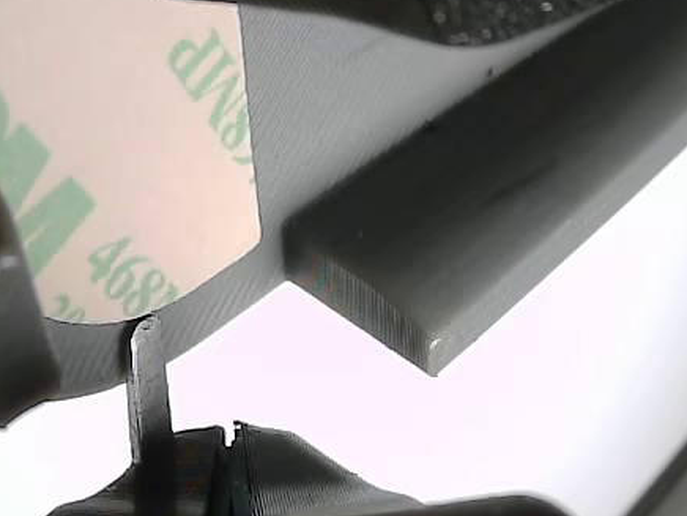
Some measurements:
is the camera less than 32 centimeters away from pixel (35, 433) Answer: Yep
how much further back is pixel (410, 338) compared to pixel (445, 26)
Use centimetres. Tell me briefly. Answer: Pixel (410, 338) sits 4.8 centimeters further back.
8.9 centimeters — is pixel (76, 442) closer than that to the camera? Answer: Nope
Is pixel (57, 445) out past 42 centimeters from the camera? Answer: Nope
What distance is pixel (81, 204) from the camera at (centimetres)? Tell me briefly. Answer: 9.1 centimeters from the camera.
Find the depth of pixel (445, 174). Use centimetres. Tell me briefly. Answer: Looks like 12.3 centimeters.
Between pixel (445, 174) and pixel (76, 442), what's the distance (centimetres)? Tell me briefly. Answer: I'd say 10.3 centimeters.
